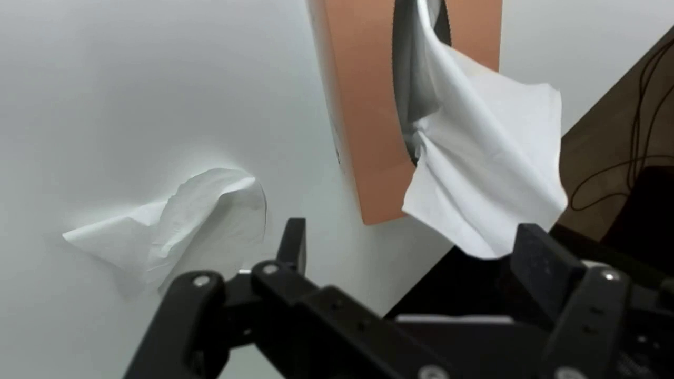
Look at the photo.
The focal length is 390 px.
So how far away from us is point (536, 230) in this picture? That's 14.6 centimeters.
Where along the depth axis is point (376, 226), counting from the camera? I'd estimate 49.2 centimeters.
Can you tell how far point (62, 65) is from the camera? About 33.0 centimeters.
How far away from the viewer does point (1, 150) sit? The depth is 35.5 centimeters.
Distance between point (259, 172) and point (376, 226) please Looks like 16.6 centimeters.
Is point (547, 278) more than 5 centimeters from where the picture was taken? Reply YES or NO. YES
